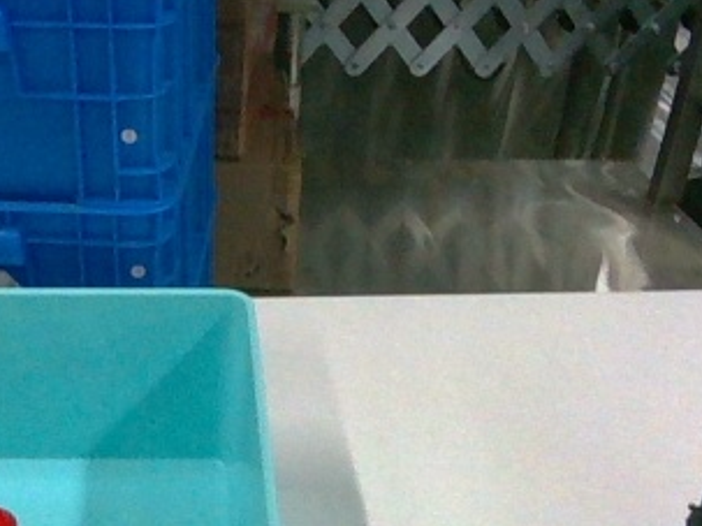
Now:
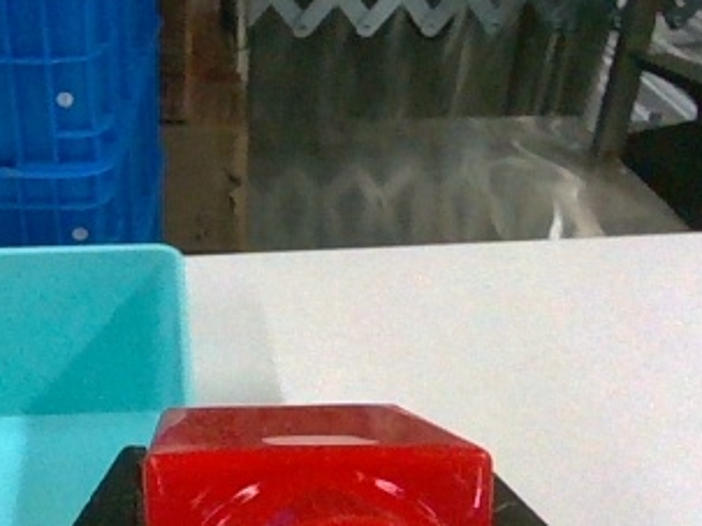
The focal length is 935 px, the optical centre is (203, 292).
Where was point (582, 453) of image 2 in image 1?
[661, 520]
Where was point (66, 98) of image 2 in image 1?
[130, 135]
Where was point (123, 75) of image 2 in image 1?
[186, 113]
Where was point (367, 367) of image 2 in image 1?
[433, 420]
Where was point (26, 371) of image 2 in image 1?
[88, 415]
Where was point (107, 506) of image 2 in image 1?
on the gripper
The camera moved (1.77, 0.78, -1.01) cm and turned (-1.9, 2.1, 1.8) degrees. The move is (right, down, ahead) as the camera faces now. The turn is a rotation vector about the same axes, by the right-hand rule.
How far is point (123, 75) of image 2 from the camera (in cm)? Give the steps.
In image 1: (186, 113)
Lens distortion: small
Without the rotation = (186, 113) rotated by (1.9, -2.1, -1.8) degrees = (145, 82)
Shift in x = 145 − 123 = 22 px
Pixels from centre = 145 − 203 = -58 px
Depth = (focal length × move right − pixels from centre × move ahead) ÷ shift = (935 × 1.77 − (-58) × (-1.01)) ÷ 22 = (1654.95 − 58.58) ÷ 22 = 1596.37 ÷ 22 = 72.6 cm
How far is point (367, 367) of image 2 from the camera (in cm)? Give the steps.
In image 1: (433, 420)
Lens distortion: small
Without the rotation = (433, 420) rotated by (1.9, -2.1, -1.8) degrees = (400, 381)
Shift in x = 400 − 367 = 33 px
Pixels from centre = 400 − 203 = 197 px
Depth = (focal length × move right − pixels from centre × move ahead) ÷ shift = (935 × 1.77 − 197 × (-1.01)) ÷ 33 = (1654.95 − (-198.97)) ÷ 33 = 1853.92 ÷ 33 = 56.2 cm
